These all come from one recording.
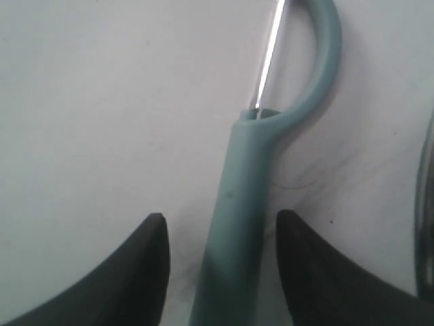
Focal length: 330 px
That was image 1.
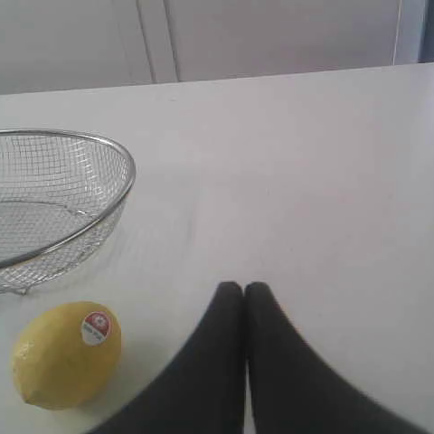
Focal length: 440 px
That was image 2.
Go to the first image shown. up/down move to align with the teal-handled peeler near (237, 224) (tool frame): up 0.008 m
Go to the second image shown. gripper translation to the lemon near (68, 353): left 0.093 m, then down 0.093 m, then forward 0.102 m
